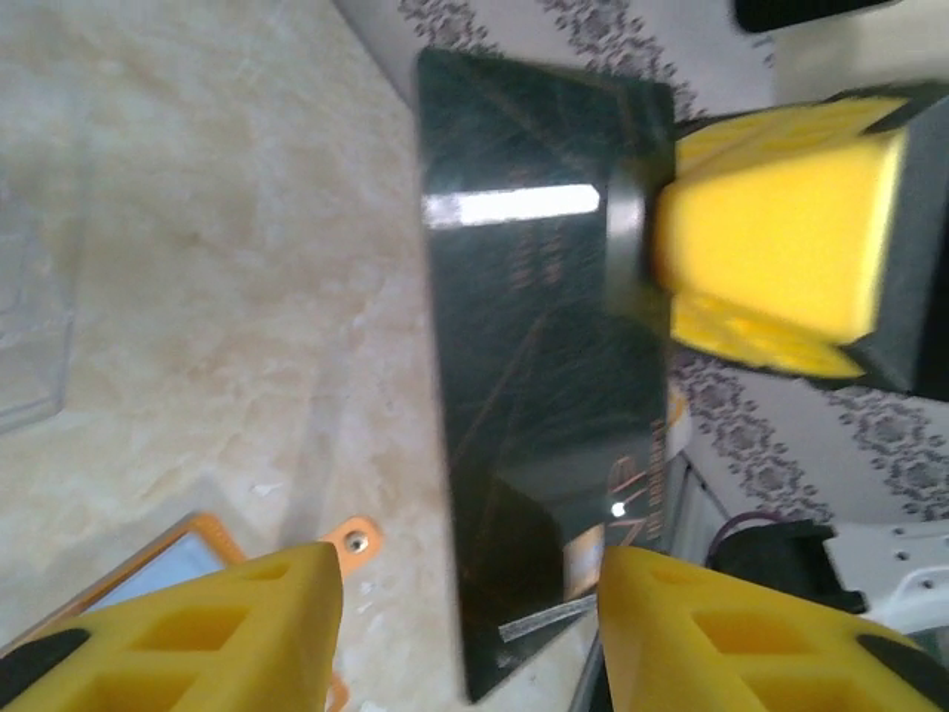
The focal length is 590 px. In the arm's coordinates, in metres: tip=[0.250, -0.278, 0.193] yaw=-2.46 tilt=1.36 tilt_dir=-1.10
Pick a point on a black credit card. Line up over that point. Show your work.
Black credit card: pixel (541, 373)
Where the gripper would land: (469, 573)
Offset right in the image ≈ -0.009 m (as if seen from straight overhead; perspective puts the point's pixel right of the landing spot)
Offset up in the image ≈ 0.023 m
Image right, in the arm's axes = (cos(yaw), sin(yaw)) = (cos(-2.46), sin(-2.46)) = (-0.777, -0.630)
Image up, in the arm's axes = (-sin(yaw), cos(yaw)) = (0.630, -0.777)
Move = offset right * image right + offset up * image up = -0.009 * (-0.777, -0.630) + 0.023 * (0.630, -0.777) = (0.021, -0.012) m
Goal = tip + move = (0.250, -0.278) + (0.021, -0.012) = (0.271, -0.290) m
Length of the move = sqrt(0.021^2 + (-0.012)^2) = 0.024 m
Lined up before the move (within 0.02 m)? 0.024 >= 0.02, so no
